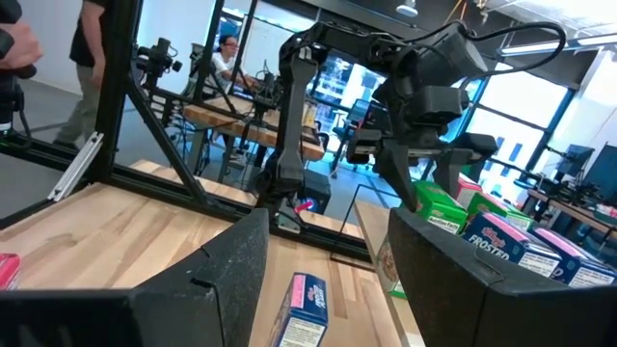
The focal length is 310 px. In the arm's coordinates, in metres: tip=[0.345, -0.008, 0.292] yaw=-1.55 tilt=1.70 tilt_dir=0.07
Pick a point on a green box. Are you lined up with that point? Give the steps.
Green box: pixel (485, 203)
Going straight down, the gripper lands: below the image
Offset right in the image ≈ 0.261 m
Offset up in the image ≈ 0.319 m
Image right, in the arm's axes = (cos(yaw), sin(yaw)) = (cos(-1.55), sin(-1.55)) = (0.021, -1.000)
Image up, in the arm's axes = (-sin(yaw), cos(yaw)) = (1.000, 0.021)
Move = offset right × image right + offset up × image up = 0.261 × (0.021, -1.000) + 0.319 × (1.000, 0.021) = (0.324, -0.254) m
Target = tip + move = (0.345, -0.008) + (0.324, -0.254) = (0.669, -0.262) m
Distance to move = √(0.324² + (-0.254)²) = 0.412 m
Lined up (within 0.02 m)? 0.412 ≥ 0.02, so no
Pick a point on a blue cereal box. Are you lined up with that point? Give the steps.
Blue cereal box: pixel (492, 234)
Going straight down, the gripper lands: below the image
Offset right in the image ≈ 0.197 m
Offset up in the image ≈ 0.193 m
Image right, in the arm's axes = (cos(yaw), sin(yaw)) = (cos(-1.55), sin(-1.55)) = (0.021, -1.000)
Image up, in the arm's axes = (-sin(yaw), cos(yaw)) = (1.000, 0.021)
Move = offset right × image right + offset up × image up = 0.197 × (0.021, -1.000) + 0.193 × (1.000, 0.021) = (0.197, -0.193) m
Target = tip + move = (0.345, -0.008) + (0.197, -0.193) = (0.542, -0.201) m
Distance to move = √(0.197² + (-0.193)²) = 0.276 m
Lined up (within 0.02 m)? 0.276 ≥ 0.02, so no
